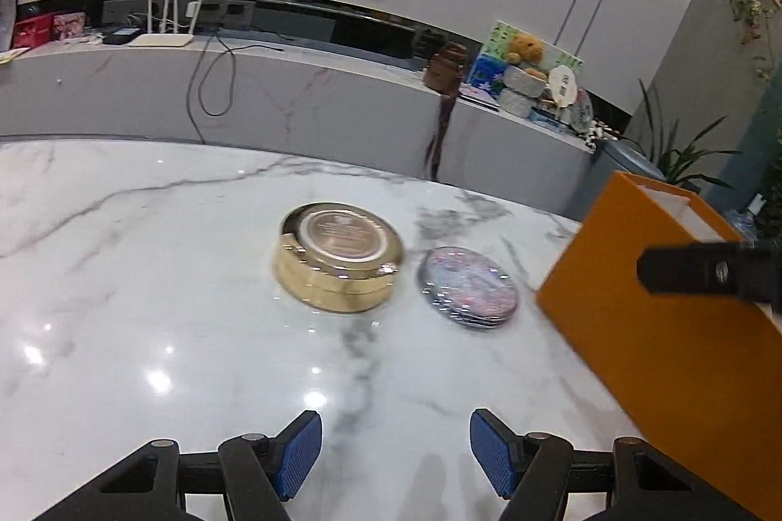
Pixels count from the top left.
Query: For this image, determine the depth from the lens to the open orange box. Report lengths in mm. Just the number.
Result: 192
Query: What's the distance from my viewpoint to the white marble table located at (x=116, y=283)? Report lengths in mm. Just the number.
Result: 191
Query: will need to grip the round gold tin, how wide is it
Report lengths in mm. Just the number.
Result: 68
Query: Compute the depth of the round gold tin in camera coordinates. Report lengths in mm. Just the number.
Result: 216
